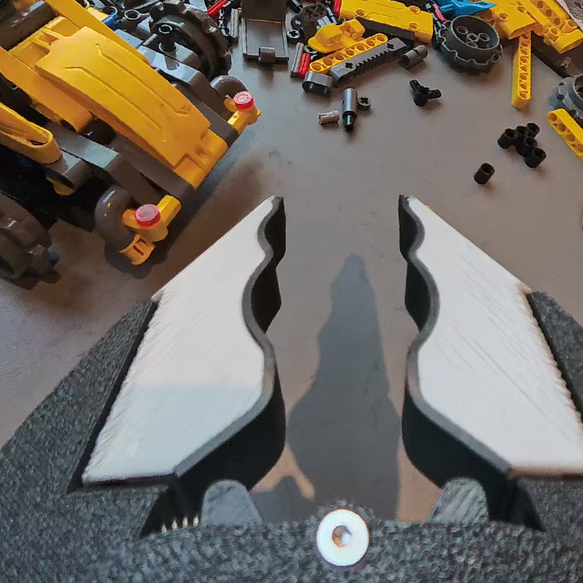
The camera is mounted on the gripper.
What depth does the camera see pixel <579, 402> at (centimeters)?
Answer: 6.9 cm
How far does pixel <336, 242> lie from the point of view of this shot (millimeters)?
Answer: 195 mm
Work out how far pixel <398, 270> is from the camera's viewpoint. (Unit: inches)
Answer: 7.6 in
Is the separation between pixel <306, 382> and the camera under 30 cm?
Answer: yes
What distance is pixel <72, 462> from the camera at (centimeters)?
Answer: 7.0 cm
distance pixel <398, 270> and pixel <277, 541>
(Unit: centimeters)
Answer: 15.1 cm
